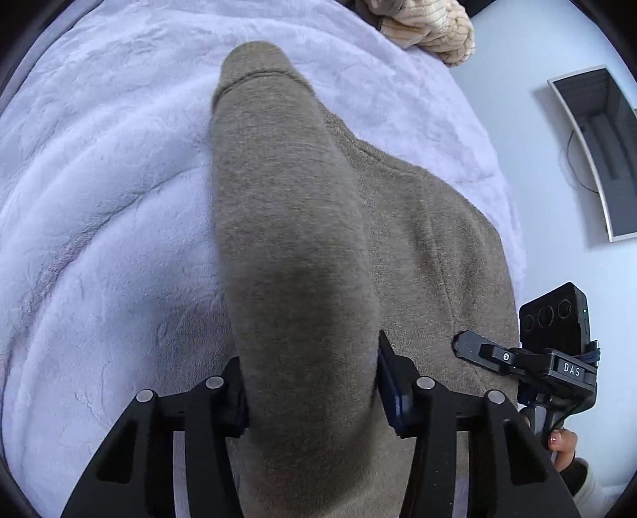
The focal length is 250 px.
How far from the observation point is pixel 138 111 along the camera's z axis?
0.074m

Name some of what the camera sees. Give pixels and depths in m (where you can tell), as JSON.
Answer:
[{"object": "sweater", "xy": [417, 239], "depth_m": 0.147}, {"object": "blanket", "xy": [99, 199]}]

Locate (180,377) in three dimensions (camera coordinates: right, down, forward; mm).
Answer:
(-60, 46, 87)

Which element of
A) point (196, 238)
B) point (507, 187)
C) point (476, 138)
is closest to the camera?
point (196, 238)

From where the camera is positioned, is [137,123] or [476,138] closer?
[137,123]

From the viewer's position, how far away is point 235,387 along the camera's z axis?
77 mm

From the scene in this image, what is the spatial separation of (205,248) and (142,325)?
1.72 inches

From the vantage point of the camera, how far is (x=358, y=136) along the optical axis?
0.144m

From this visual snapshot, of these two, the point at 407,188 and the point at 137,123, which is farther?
the point at 407,188

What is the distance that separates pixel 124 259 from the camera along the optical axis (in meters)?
0.079

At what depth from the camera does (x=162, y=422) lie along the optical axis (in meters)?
0.057

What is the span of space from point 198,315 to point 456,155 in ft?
0.824

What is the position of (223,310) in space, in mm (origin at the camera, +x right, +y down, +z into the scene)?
(-41, 17, 100)

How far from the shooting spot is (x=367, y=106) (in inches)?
5.78

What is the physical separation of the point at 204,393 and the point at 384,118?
19.7 cm

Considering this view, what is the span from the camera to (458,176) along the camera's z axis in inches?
7.85

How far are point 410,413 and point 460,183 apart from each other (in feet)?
0.709

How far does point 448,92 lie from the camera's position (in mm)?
283
